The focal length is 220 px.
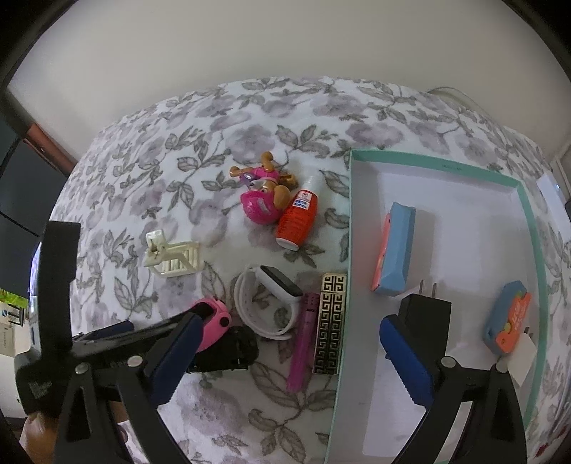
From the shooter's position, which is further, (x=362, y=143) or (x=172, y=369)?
(x=362, y=143)

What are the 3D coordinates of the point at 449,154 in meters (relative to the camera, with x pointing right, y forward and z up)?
(0.199, 0.200, 0.121)

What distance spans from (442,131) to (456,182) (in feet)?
0.313

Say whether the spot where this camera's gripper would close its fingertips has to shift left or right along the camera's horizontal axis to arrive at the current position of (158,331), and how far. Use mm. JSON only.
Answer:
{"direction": "left", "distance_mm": 82}

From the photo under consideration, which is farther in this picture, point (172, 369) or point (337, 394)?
point (337, 394)

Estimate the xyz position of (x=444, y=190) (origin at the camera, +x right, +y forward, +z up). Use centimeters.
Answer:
(16.4, 18.4, 6.5)

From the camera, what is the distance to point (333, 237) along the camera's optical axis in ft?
0.631

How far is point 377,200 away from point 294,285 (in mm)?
112

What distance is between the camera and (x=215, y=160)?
0.254 m

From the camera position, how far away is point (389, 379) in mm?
141

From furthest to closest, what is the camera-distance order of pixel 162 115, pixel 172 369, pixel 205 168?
pixel 162 115
pixel 205 168
pixel 172 369

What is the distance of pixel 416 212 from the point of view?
0.182m

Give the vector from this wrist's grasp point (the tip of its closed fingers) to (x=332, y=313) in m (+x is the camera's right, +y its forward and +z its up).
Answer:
(0.031, 0.028, -0.010)

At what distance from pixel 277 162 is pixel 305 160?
31mm

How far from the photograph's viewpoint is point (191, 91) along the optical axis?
366 millimetres

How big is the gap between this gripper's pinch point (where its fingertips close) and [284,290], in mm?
26

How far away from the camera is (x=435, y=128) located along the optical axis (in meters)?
0.216

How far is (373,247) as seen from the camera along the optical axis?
0.590 ft

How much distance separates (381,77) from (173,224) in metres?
0.416

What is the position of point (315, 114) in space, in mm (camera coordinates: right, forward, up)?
(34, 252, 183)

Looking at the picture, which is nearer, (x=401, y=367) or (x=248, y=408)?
(x=401, y=367)

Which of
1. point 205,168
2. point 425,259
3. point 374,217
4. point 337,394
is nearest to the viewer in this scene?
point 337,394

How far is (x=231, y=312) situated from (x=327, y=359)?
0.092 m

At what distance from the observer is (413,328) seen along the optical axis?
0.128 meters

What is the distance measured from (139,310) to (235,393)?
0.469 feet

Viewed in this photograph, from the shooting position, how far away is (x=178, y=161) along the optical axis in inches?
10.68

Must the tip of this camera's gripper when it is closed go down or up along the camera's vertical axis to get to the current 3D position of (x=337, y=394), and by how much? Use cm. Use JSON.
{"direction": "down", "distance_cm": 7.1}
